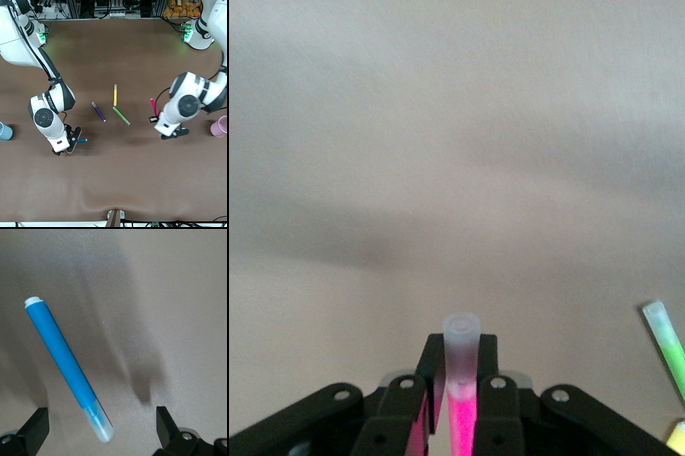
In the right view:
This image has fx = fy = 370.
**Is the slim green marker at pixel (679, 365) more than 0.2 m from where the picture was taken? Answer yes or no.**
yes

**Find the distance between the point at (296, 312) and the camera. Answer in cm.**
Estimated at 28.8 cm.

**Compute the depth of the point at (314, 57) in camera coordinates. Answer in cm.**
That's 22.3 cm.

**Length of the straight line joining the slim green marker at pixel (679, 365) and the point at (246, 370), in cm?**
I get 35.0 cm.

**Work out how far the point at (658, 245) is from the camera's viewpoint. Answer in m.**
About 0.253 m.

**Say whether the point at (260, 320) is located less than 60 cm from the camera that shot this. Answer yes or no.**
yes

